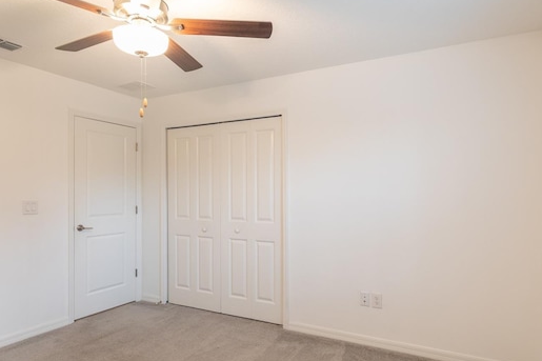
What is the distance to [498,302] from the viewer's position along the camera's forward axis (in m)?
2.31

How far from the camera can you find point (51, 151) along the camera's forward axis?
303 cm

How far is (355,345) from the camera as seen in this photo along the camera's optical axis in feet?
8.76

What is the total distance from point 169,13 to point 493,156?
241 cm

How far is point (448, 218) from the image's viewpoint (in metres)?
2.48

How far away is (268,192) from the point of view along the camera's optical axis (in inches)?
126

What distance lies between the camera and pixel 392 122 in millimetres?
2690

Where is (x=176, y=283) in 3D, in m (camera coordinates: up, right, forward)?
(-1.20, -1.10, 3.67)

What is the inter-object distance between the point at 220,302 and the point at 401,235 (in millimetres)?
1973

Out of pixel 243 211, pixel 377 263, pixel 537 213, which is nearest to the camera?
pixel 537 213

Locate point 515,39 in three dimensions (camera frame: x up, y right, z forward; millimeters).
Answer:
(983, 1707, 2342)

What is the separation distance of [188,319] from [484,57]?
11.2ft

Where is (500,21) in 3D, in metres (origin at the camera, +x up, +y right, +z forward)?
(1.03, 1.49, 2.18)

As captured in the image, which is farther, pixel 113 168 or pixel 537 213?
pixel 113 168

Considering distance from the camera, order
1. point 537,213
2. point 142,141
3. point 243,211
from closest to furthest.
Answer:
point 537,213 < point 243,211 < point 142,141

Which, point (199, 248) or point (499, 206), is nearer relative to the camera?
point (499, 206)

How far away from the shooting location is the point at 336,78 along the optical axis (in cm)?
290

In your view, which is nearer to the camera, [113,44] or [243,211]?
[113,44]

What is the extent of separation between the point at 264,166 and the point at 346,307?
4.93 ft

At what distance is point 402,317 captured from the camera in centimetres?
258

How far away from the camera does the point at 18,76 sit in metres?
2.80

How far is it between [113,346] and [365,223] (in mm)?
2349

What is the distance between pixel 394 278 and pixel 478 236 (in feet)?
2.26
